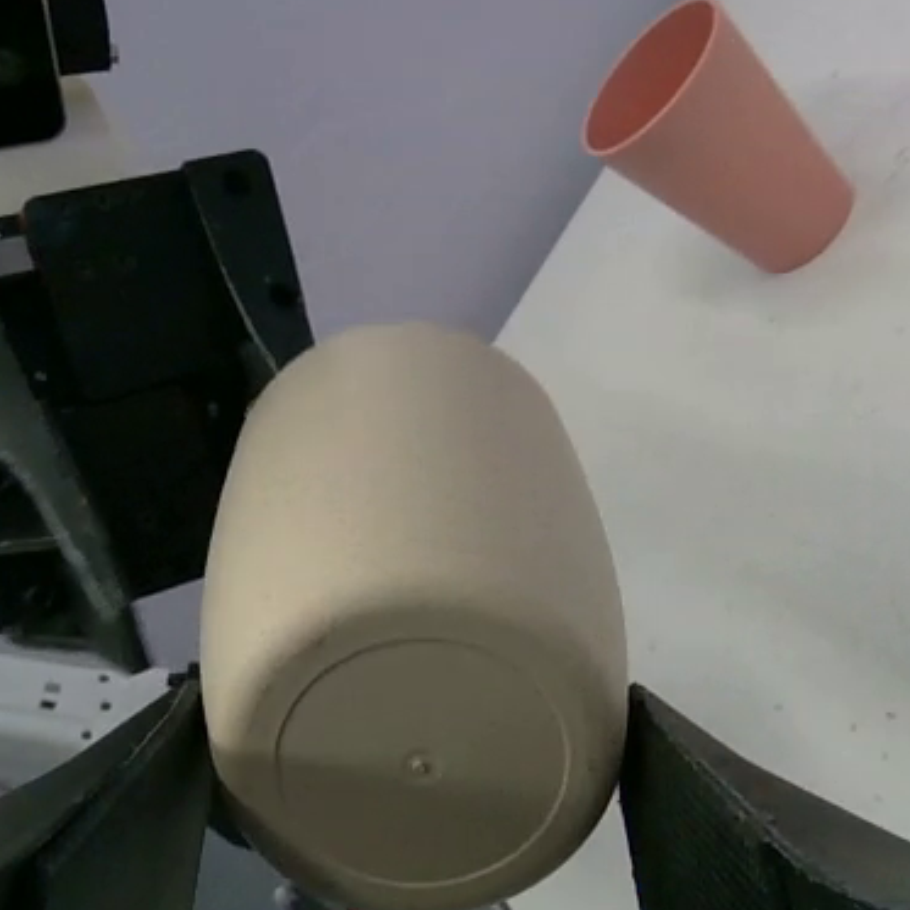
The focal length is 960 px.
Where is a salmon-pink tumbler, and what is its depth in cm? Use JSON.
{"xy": [691, 120], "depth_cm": 43.7}
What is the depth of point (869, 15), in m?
0.553
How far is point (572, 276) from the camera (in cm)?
71.3
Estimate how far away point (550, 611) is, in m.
0.112
